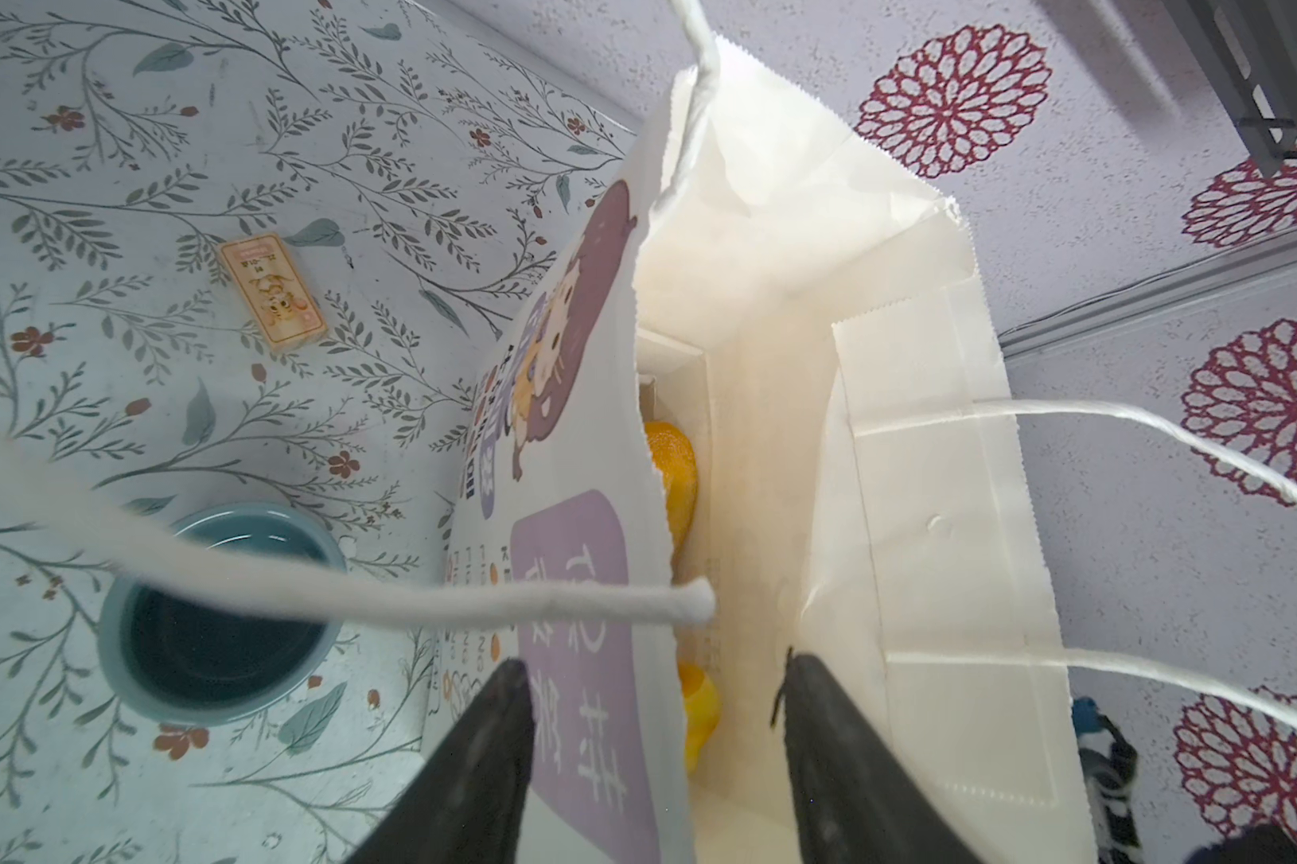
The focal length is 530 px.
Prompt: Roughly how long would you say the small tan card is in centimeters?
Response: 6.2

